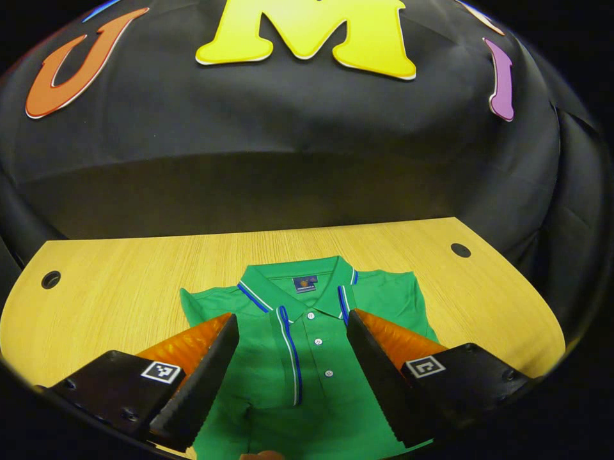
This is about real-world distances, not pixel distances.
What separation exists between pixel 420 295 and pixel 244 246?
0.937 ft

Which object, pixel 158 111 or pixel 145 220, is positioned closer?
pixel 158 111

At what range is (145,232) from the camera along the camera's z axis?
28.8 centimetres

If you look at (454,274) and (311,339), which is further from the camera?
(454,274)

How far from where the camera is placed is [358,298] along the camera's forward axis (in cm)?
23.3

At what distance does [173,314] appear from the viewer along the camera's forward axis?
0.202m

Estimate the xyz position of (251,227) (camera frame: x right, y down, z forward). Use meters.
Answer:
(-0.095, -0.006, 0.339)

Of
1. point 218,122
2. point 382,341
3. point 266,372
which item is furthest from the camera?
point 218,122

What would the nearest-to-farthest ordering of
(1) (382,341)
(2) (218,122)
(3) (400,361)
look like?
1. (3) (400,361)
2. (1) (382,341)
3. (2) (218,122)

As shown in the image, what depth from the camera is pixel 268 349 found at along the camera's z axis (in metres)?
0.181

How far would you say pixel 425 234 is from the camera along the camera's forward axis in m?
0.382

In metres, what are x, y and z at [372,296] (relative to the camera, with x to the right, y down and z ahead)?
(0.083, 0.095, 0.237)

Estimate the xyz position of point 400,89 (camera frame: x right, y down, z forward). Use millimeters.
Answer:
(141, -238, 211)

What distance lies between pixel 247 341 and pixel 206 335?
11.0 cm

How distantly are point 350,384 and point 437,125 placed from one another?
43.7 cm

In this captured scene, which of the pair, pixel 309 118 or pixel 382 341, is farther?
pixel 309 118

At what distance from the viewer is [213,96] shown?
184 mm

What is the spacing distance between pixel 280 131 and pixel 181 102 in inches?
5.72

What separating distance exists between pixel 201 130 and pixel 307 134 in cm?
13.9

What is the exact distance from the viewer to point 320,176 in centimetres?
29.4

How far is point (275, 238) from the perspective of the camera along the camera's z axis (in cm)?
35.3

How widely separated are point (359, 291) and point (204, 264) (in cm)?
23.3

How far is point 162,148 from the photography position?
20.6 centimetres
